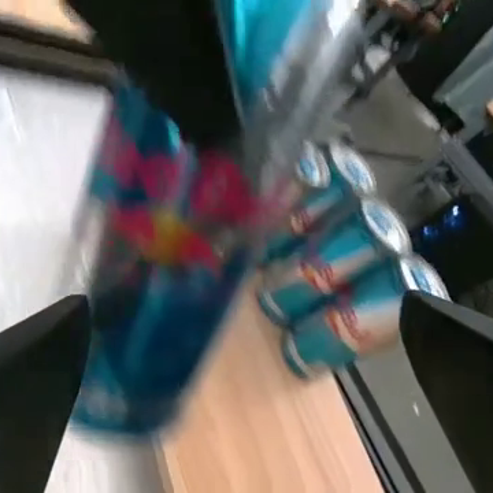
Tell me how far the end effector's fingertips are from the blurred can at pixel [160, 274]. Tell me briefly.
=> 0.9 inches, roughly.
